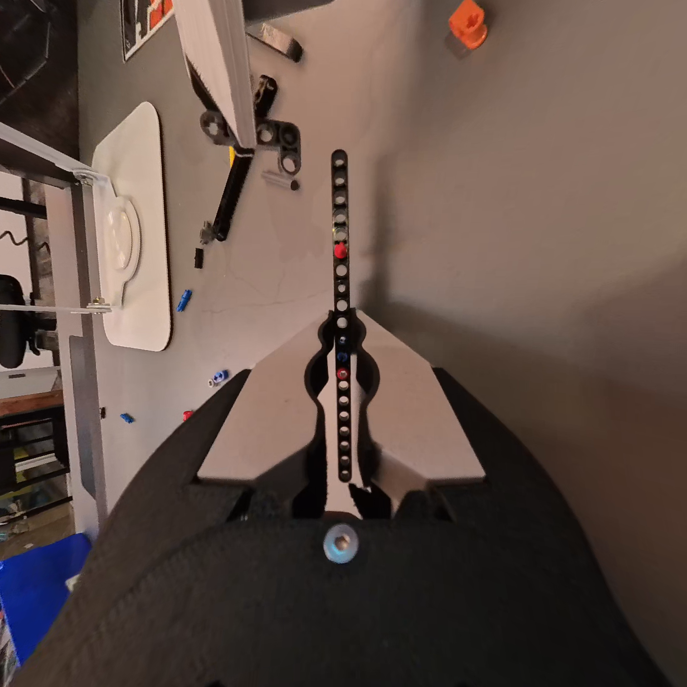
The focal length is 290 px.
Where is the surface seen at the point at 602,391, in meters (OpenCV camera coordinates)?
(0.091, 0.017, 0.101)

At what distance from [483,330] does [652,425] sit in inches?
2.35

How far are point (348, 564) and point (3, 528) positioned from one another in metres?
4.707

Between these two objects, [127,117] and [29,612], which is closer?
[127,117]

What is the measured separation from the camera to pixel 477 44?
0.369ft

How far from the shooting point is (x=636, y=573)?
3.90 inches

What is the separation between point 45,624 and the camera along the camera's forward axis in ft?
1.117

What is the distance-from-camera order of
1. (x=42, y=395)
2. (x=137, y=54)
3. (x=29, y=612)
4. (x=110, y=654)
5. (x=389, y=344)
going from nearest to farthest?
1. (x=110, y=654)
2. (x=389, y=344)
3. (x=137, y=54)
4. (x=29, y=612)
5. (x=42, y=395)

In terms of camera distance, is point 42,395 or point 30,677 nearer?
point 30,677

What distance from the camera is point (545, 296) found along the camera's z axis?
0.355 feet

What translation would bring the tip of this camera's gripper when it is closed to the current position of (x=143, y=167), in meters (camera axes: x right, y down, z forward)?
(-0.188, -0.149, 0.118)

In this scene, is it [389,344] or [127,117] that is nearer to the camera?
[389,344]

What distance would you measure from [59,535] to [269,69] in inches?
164.29

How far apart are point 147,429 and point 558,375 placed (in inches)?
14.74

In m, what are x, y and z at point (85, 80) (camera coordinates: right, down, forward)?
(-0.304, -0.310, 0.340)

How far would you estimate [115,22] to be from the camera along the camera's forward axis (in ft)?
0.932

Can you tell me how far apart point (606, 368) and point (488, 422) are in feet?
0.194

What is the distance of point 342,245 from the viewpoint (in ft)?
0.403

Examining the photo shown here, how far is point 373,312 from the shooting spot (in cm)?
15.0

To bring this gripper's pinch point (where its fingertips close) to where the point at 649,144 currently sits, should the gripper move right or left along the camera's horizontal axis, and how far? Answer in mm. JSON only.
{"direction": "right", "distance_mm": 95}

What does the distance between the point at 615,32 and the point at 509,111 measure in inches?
1.25

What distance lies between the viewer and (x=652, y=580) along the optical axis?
97mm

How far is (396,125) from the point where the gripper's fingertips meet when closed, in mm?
91

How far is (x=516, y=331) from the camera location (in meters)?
0.114

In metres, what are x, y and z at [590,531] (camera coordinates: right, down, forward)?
(0.090, 0.069, 0.105)

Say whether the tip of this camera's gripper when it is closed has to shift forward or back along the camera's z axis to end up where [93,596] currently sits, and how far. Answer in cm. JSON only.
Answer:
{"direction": "back", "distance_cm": 10.5}

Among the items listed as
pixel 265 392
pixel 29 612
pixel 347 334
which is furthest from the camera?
pixel 29 612
